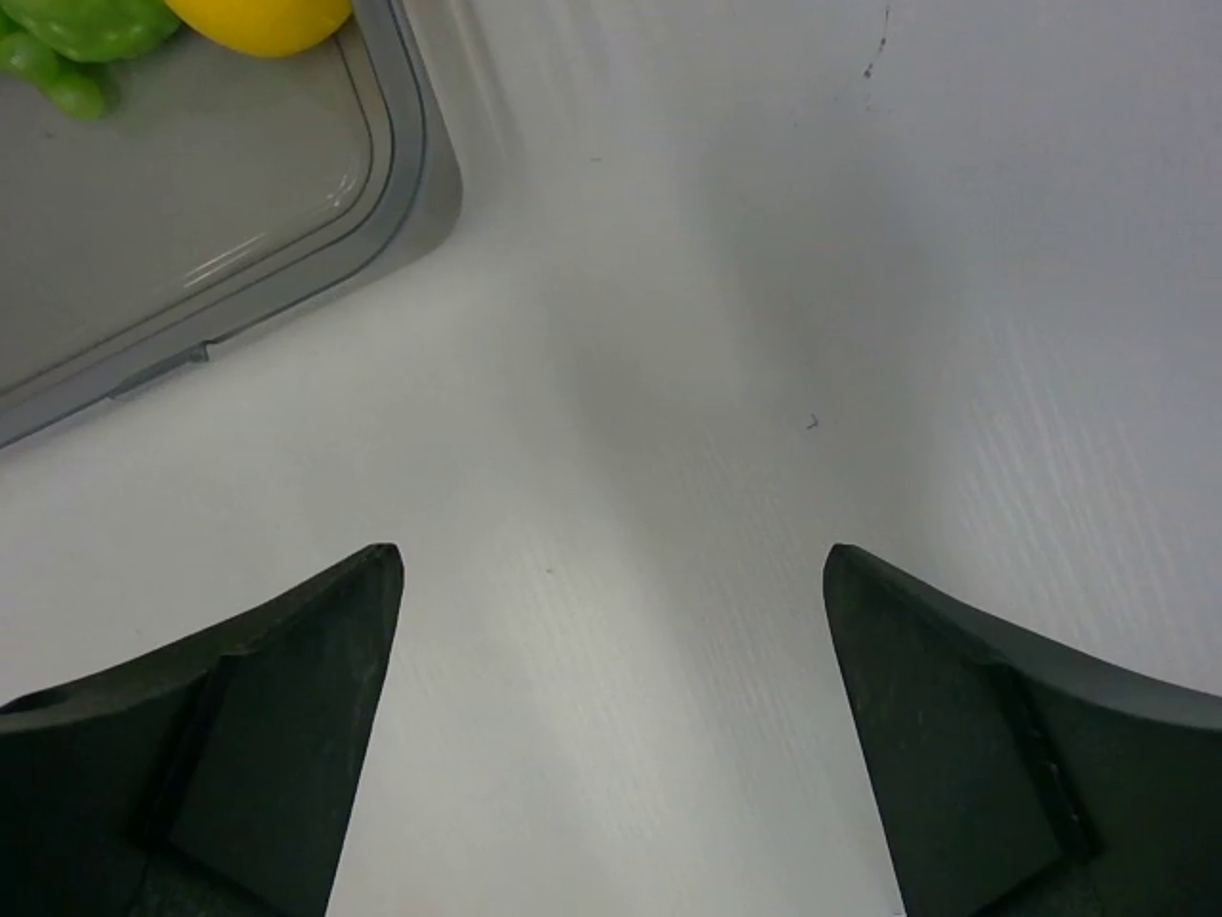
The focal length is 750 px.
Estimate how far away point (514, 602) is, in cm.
30.9
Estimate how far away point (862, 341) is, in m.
0.266
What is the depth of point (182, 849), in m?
0.076
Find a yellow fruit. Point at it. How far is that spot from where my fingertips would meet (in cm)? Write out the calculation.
Where the fingertips would meet: pixel (609, 564), depth ~ 14.9 cm
Yellow fruit: pixel (252, 27), depth ~ 26.3 cm
Forward = object depth - fingertip depth = 26.3 - 14.9 = 11.4 cm
Right of the fingertips ~ -12.8 cm
Down from the fingertips ~ -17.5 cm
Distance = sqrt(forward**2 + right**2 + down**2) = sqrt(11.4**2 + (-12.8)**2 + (-17.5)**2) = 24.5 cm
